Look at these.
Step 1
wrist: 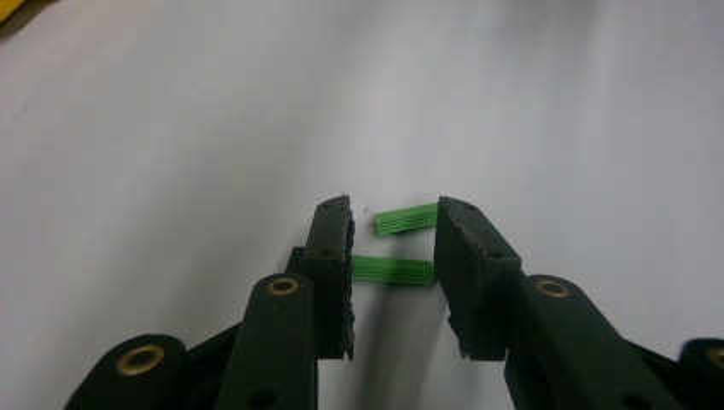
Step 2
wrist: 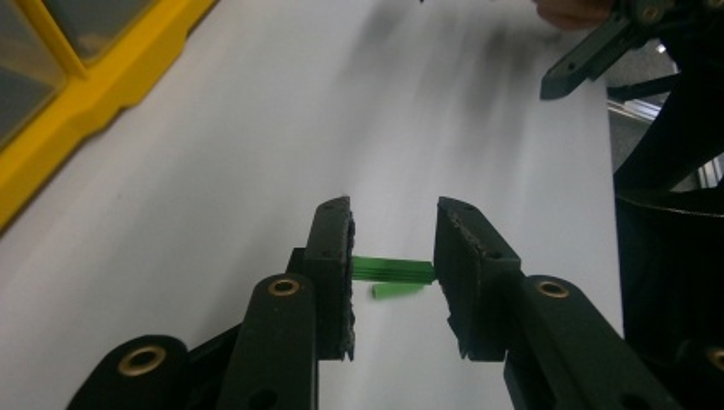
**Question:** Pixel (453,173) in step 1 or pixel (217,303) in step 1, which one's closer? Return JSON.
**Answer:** {"result": "pixel (217,303) in step 1"}

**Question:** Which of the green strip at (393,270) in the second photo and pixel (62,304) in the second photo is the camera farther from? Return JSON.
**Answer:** {"result": "pixel (62,304) in the second photo"}

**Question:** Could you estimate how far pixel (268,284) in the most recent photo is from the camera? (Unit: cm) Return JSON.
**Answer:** {"result_cm": 7.1}

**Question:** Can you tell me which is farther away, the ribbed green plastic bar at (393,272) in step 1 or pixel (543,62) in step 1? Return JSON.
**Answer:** {"result": "pixel (543,62) in step 1"}

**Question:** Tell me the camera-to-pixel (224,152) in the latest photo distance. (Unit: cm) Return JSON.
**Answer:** {"result_cm": 20.1}

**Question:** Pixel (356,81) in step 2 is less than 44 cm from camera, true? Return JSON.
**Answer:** {"result": true}

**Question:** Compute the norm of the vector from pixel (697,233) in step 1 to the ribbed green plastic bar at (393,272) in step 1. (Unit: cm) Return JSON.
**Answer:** {"result_cm": 10.6}

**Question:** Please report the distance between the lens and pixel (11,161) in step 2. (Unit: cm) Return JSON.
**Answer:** {"result_cm": 15.4}

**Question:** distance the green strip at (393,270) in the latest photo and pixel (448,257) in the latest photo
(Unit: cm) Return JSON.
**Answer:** {"result_cm": 1.4}

